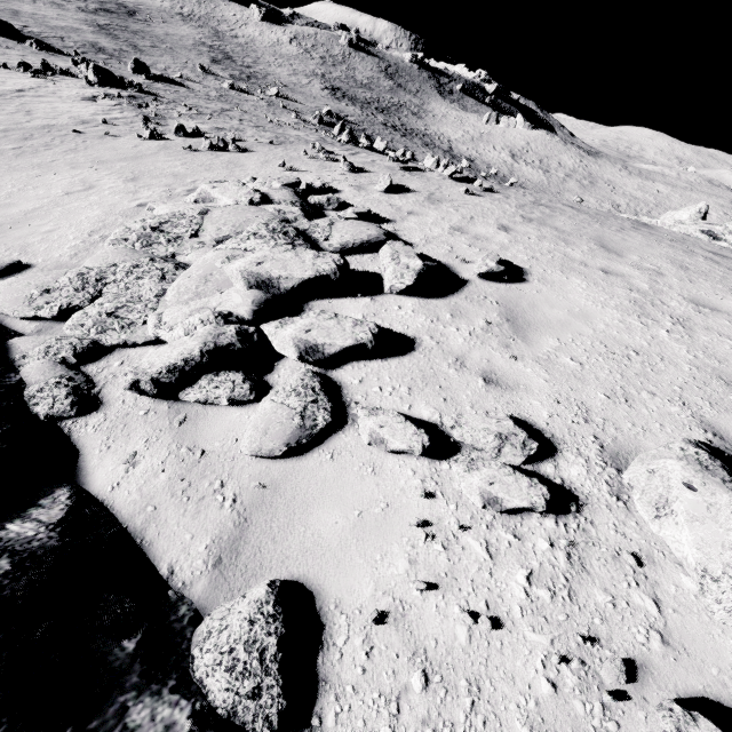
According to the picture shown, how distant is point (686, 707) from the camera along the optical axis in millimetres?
1980

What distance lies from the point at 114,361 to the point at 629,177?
8356cm

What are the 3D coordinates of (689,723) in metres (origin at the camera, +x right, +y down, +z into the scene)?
(1.58, 1.74, 1.78)

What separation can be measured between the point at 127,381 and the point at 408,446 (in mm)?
2790

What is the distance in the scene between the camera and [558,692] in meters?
2.04

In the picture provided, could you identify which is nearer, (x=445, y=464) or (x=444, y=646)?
(x=444, y=646)

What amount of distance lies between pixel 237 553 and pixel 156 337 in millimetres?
2937

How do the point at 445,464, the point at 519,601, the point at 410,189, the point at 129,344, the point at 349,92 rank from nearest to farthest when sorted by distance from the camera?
1. the point at 519,601
2. the point at 445,464
3. the point at 129,344
4. the point at 410,189
5. the point at 349,92

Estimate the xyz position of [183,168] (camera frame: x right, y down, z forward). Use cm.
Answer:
(-540, -584, 1083)

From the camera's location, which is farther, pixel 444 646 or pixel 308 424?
pixel 308 424

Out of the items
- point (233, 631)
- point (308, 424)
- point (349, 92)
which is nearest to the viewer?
point (233, 631)

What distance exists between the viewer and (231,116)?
2472cm

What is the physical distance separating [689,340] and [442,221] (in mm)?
5036

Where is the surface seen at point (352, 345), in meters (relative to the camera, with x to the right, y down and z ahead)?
(-0.14, -0.22, 4.00)

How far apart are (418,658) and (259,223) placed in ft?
20.4

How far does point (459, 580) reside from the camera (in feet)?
8.09

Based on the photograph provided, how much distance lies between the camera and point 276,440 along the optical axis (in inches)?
125

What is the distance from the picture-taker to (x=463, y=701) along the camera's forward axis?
202 cm

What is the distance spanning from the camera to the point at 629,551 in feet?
8.45

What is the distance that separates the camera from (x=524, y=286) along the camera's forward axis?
5.68 meters

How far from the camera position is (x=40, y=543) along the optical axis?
240 centimetres

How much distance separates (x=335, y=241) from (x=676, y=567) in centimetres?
583

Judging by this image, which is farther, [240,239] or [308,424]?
[240,239]
